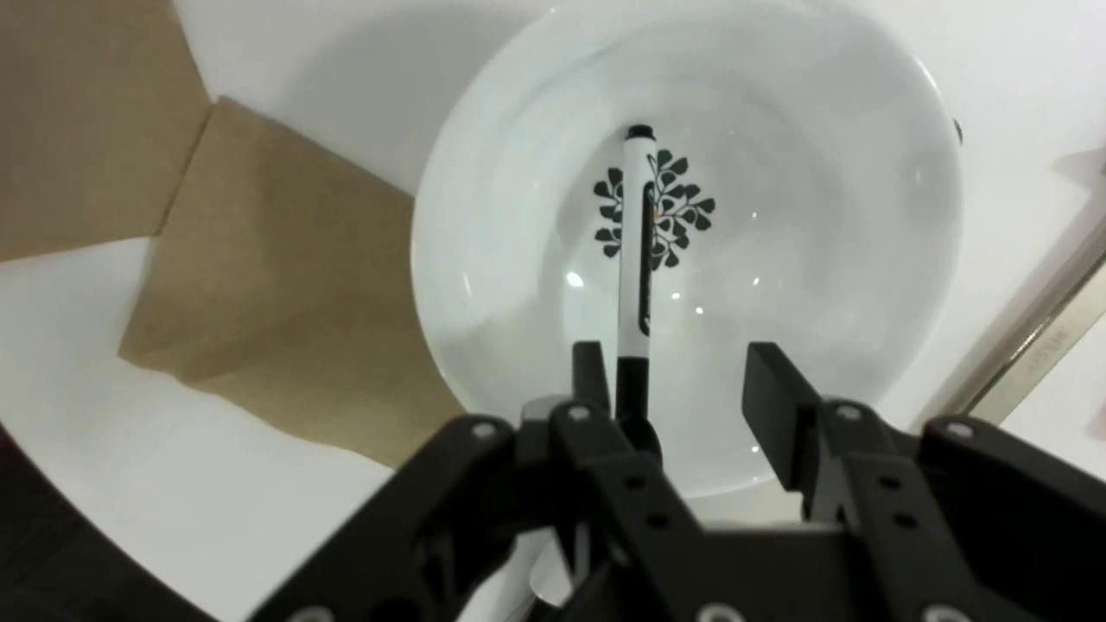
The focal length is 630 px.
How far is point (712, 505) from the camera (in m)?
0.280
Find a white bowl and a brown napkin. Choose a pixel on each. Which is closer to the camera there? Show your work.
White bowl: at (785, 98), depth ≈ 18.8 cm
Brown napkin: at (274, 318), depth ≈ 22.3 cm
Comparison: 18.8 < 22.3
Closer: white bowl
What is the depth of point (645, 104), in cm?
19.9
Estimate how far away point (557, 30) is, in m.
0.138
